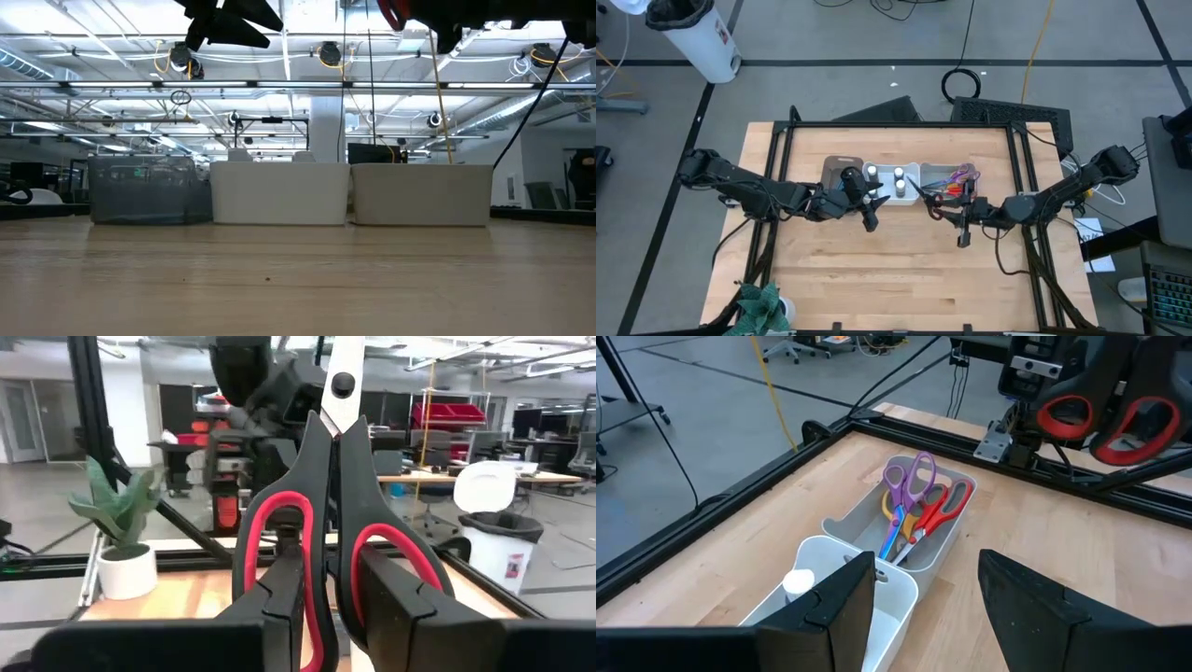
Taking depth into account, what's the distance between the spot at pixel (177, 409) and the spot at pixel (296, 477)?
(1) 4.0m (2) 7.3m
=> (1)
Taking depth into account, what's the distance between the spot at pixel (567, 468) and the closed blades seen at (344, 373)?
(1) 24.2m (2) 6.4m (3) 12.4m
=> (2)
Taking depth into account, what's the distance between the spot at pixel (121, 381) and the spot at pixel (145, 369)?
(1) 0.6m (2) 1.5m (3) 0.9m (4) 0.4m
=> (4)
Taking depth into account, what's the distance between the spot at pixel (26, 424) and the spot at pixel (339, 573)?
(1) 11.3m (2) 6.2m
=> (2)
